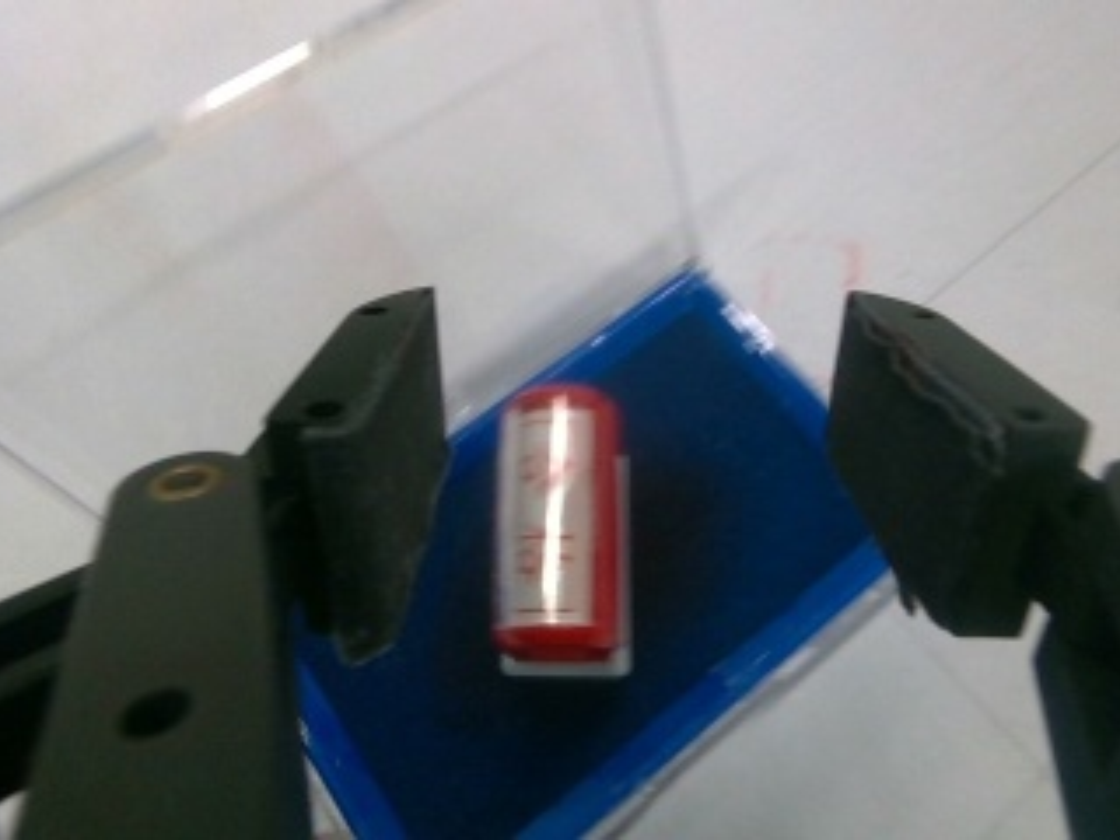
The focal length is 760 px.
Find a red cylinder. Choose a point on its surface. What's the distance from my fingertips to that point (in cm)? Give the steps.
Where the fingertips would meet: pixel (621, 387), depth ~ 10.8 cm
Red cylinder: pixel (558, 526), depth ~ 13.6 cm
Ahead = object depth - fingertip depth = 13.6 - 10.8 = 2.8 cm
Right of the fingertips ~ -1.0 cm
Down from the fingertips ~ 2.4 cm
Straight-line distance = sqrt(ahead**2 + right**2 + down**2) = sqrt(2.8**2 + (-1.0)**2 + 2.4**2) = 3.8 cm
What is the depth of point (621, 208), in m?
0.214
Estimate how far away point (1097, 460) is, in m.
0.183
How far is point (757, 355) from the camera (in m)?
0.178
